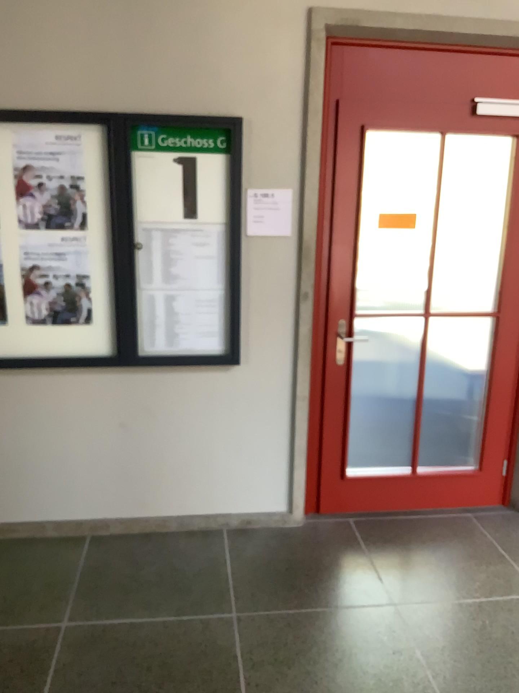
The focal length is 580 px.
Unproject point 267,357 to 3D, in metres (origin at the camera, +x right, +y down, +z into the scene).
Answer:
(0.05, 0.09, 2.89)

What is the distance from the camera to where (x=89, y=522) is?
2955 mm

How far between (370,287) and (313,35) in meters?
1.17

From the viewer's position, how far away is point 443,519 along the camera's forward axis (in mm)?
3143

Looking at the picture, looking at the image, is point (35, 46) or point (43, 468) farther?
point (43, 468)

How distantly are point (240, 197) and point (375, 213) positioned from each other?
2.19ft

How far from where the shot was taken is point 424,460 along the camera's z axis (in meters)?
3.21

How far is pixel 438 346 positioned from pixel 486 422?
0.54m

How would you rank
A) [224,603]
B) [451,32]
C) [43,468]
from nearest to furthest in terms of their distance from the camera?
[224,603], [451,32], [43,468]

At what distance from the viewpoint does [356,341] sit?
2973 millimetres

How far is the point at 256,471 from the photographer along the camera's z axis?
3.02 meters

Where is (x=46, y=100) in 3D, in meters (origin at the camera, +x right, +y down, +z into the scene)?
(-0.91, -1.02, 2.49)

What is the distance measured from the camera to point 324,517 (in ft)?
10.1

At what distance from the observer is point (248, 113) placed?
261 centimetres

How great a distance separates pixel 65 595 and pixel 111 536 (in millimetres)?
458

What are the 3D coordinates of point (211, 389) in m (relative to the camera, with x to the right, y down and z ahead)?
(-0.24, 0.25, 2.89)

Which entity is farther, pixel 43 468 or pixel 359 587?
pixel 43 468

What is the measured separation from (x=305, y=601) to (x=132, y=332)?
1.42 meters

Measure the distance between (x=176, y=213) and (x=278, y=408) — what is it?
1079 millimetres

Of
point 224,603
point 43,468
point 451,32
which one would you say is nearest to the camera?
point 224,603

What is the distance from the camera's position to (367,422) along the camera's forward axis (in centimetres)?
309

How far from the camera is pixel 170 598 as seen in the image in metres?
2.46

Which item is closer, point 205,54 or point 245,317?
point 205,54
